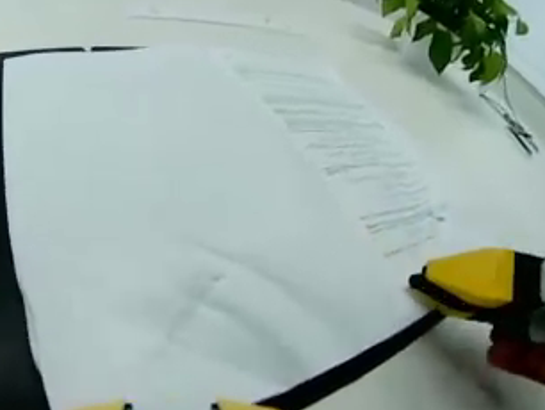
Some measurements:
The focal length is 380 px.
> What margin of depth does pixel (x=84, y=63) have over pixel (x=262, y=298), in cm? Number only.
9
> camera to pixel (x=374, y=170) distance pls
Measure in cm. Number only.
30
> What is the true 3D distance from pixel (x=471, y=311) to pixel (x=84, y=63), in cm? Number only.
32
